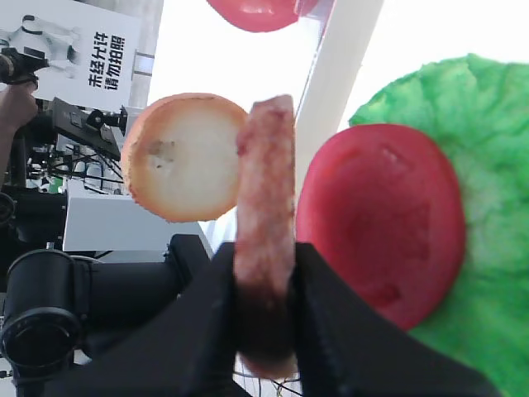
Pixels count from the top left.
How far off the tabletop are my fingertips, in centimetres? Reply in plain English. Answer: I'd estimate 8.8 cm.
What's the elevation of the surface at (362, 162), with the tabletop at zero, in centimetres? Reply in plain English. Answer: It's 3.4 cm up.
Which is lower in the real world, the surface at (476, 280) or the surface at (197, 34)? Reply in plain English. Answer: It's the surface at (197, 34).
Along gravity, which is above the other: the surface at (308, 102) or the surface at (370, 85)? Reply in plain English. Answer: The surface at (308, 102) is higher.
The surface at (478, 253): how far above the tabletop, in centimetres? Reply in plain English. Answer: Its height is 2.4 cm.
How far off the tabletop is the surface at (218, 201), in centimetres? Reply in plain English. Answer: It's 3.6 cm up.
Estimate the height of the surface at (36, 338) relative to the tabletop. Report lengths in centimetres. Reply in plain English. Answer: It's 14.5 cm up.
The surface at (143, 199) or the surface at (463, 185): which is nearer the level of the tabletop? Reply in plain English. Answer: The surface at (463, 185) is lower.
